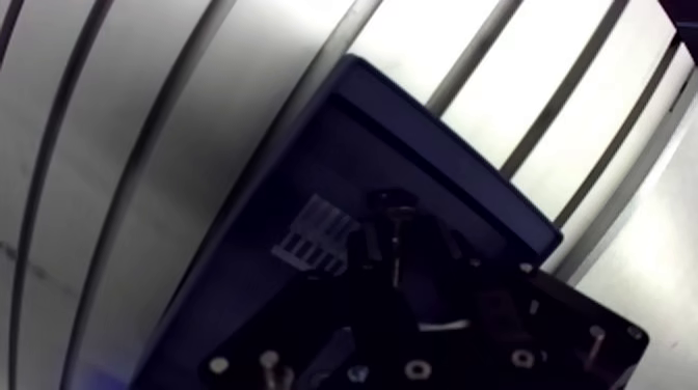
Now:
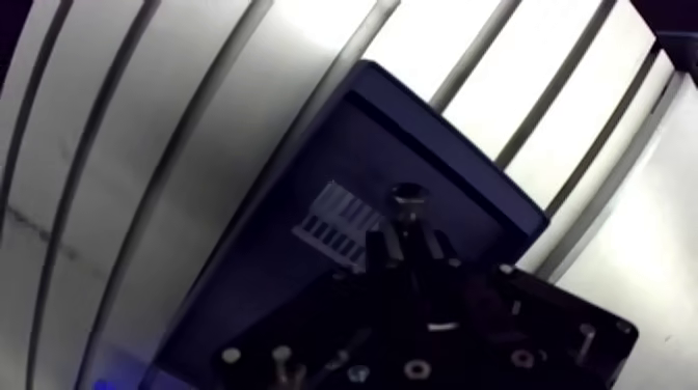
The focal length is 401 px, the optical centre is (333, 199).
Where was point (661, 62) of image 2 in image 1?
[680, 57]
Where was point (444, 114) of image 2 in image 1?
[444, 117]
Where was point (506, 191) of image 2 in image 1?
[513, 204]
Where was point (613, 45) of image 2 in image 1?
[632, 37]
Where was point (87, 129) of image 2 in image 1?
[45, 139]
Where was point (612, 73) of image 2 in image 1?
[631, 68]
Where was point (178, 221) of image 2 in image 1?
[146, 239]
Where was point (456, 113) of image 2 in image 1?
[459, 112]
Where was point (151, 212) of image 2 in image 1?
[118, 228]
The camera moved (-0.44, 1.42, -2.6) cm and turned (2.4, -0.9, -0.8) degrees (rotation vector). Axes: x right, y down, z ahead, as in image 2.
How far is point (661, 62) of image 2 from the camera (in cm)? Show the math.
In image 1: (680, 57)
Lens distortion: too large to triangulate
Depth by eye ≈ 18.2 cm
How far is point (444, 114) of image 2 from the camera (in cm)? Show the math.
In image 1: (444, 117)
Lens distortion: small
Without the rotation = (444, 117) rotated by (-2.4, 0.9, 0.8) degrees = (451, 136)
Shift in y = 136 − 114 = 22 px
Pixels from centre = 136 − 199 = -63 px
Depth = (focal length × move down − pixels from centre × move ahead) / shift = (401 × 1.42 − (-63) × (-2.6)) / 22 = (569.42 − 163.8) / 22 = 405.62 / 22 = 18.4 cm
